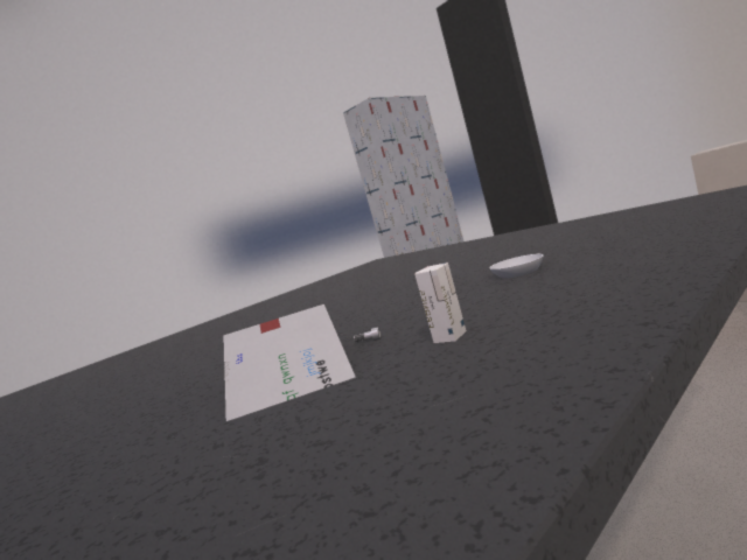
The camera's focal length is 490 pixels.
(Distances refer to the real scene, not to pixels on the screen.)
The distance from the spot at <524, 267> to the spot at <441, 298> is 9 in.
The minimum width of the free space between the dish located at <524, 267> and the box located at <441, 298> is 8 in.
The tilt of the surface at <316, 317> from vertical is 69 deg.
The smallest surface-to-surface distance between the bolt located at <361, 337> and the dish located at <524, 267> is 8 in.
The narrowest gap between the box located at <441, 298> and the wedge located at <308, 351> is 3 in.
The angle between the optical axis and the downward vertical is 83 deg.
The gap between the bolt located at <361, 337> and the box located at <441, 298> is 3 in.
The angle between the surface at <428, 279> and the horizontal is 90 deg.
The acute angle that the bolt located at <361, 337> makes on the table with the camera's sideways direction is 8 deg.
